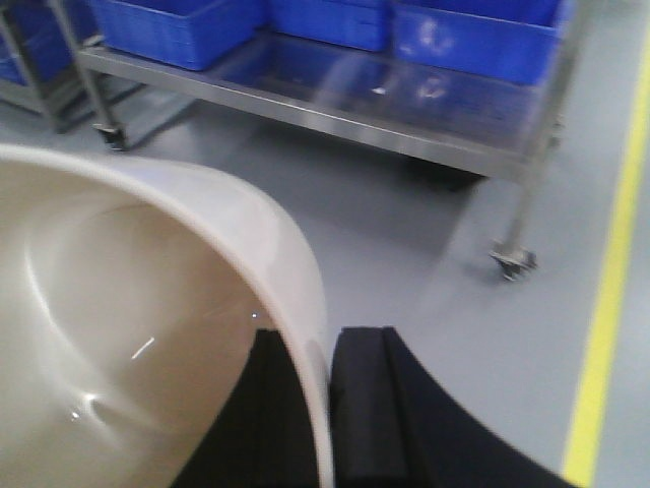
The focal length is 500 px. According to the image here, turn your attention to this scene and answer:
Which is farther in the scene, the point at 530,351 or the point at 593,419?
the point at 530,351

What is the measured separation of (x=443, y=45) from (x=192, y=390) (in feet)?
4.89

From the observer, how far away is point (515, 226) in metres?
1.25

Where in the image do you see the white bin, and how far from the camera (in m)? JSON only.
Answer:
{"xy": [123, 306], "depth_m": 0.188}

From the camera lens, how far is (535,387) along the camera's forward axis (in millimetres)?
1153

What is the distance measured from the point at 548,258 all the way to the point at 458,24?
710 mm

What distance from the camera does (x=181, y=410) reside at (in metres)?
0.19

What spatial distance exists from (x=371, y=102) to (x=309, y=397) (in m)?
1.36

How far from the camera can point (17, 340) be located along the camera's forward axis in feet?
0.58

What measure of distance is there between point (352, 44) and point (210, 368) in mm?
1598

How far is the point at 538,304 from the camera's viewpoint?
1.31m

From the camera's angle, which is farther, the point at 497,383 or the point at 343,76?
the point at 343,76

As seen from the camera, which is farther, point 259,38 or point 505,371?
point 259,38

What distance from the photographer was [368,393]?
0.09 m

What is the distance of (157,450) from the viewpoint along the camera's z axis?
183 mm

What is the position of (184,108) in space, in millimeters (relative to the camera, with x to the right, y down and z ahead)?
(-574, -482, 2059)

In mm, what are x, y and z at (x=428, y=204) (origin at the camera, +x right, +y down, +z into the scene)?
(325, -68, 1591)

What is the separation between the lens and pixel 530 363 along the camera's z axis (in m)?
1.20
